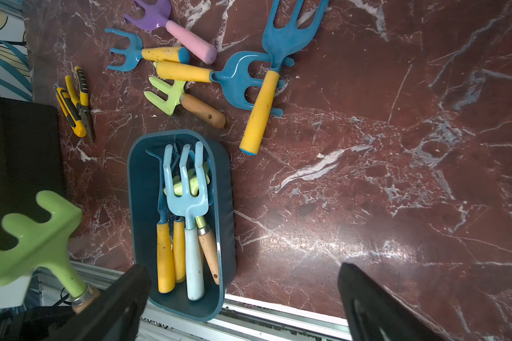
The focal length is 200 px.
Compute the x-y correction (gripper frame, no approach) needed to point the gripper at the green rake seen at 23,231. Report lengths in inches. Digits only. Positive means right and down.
[-8.4, 2.2]
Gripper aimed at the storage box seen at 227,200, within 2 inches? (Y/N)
N
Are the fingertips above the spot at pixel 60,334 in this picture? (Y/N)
Y
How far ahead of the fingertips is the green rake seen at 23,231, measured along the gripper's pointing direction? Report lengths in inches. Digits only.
3.2
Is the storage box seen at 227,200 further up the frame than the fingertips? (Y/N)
Y
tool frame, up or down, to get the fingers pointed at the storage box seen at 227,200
down
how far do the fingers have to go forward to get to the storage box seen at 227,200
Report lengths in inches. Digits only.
6.6
